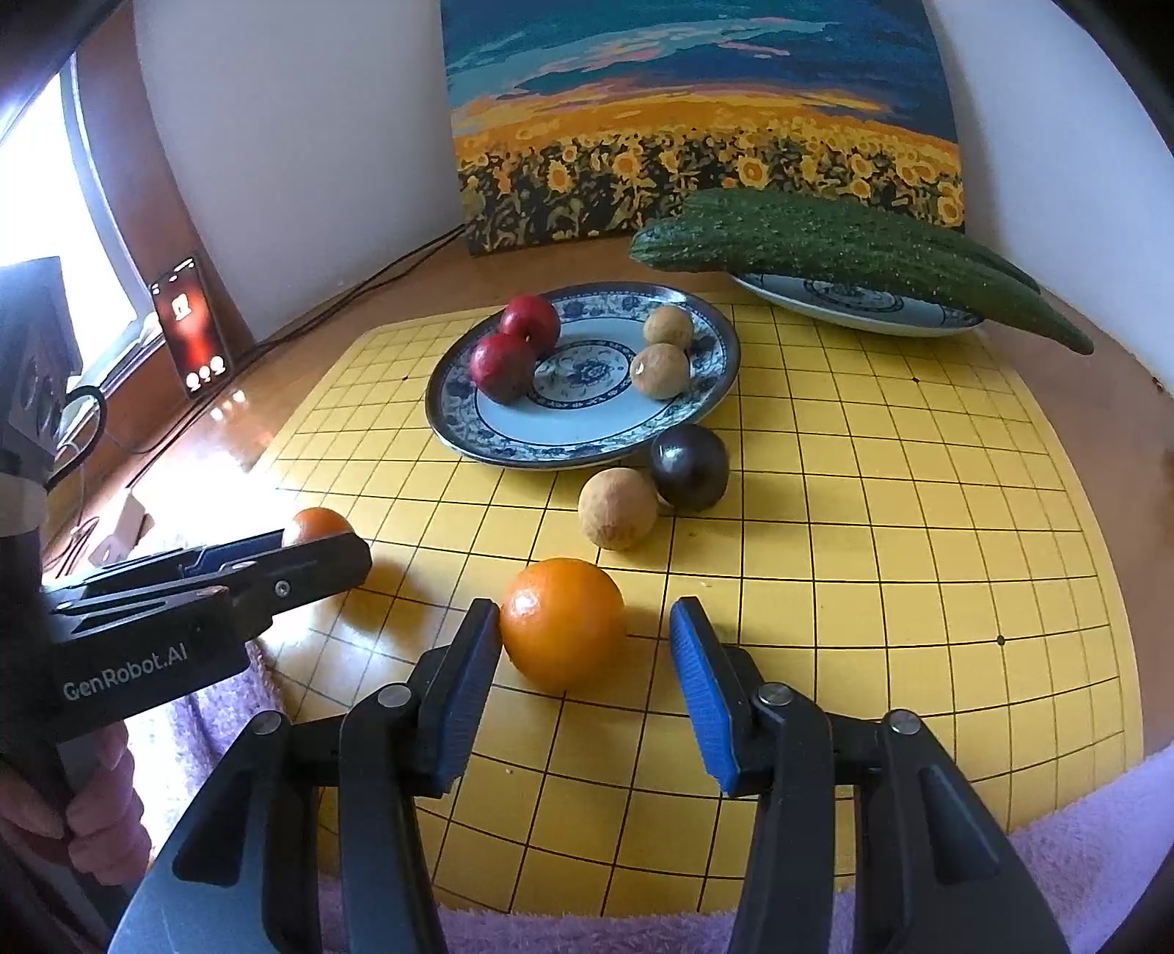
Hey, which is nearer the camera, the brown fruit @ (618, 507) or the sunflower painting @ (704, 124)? the brown fruit
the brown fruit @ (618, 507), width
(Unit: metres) 0.025 m
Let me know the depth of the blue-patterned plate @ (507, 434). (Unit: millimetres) 191 mm
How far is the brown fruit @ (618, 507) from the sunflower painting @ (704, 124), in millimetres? 366 mm
